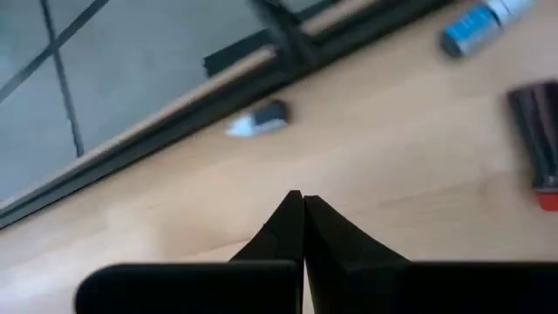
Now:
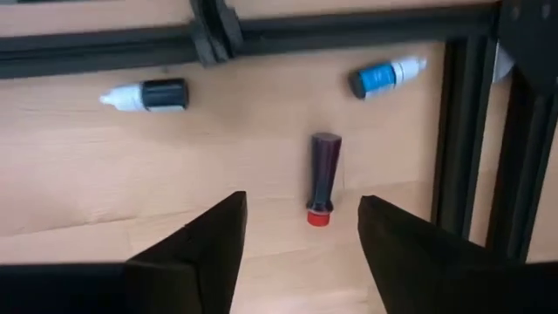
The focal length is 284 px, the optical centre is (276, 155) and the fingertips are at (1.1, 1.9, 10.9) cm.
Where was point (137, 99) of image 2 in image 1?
[249, 123]
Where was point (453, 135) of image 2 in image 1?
out of view
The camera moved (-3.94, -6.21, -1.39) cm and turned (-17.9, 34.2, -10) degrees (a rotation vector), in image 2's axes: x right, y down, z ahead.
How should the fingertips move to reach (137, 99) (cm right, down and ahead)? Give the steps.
Same point in image 1: (249, 123)
Lens distortion: small
Without the rotation = (249, 123) rotated by (17.9, -34.2, 10) degrees = (44, -28)
Disparity in y = -28 − 99 = -127 px
Pixels from centre = -28 − 155 = -183 px
Depth = (focal length × move down − pixels from centre × move ahead) / disparity = (284 × (-6.21) − (-183) × (-1.39)) / (-127) = (-1763.64 − 254.37) / (-127) = -2018.01 / (-127) = 15.9 cm
Right of the camera = (x − centre x) × depth / focal length = (137 − 276) × 15.9 / 284 = -7.8 cm
Down from the camera = (y − centre y) × depth / focal length = (99 − 155) × 15.9 / 284 = -3.1 cm
Offset = (right, down, depth) − fingertips = (-7.8, -3.1, 15.9) − (1.1, 1.9, 10.9) = (-8.9, -5.0, 5.0) cm
Between the fingers? no
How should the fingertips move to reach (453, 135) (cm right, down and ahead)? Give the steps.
Same point in image 1: out of view, so can't triangulate
Estimated depth ≈ 19.7 cm
Right of the camera = (x − centre x) × depth / focal length = (453 − 276) × 19.7 / 284 = 12.3 cm
Down from the camera = (y − centre y) × depth / focal length = (135 − 155) × 19.7 / 284 = -1.4 cm
Offset = (right, down, depth) − fingertips = (12.3, -1.4, 19.7) − (1.1, 1.9, 10.9) = (11.2, -3.3, 8.8) cm
Between the fingers? no
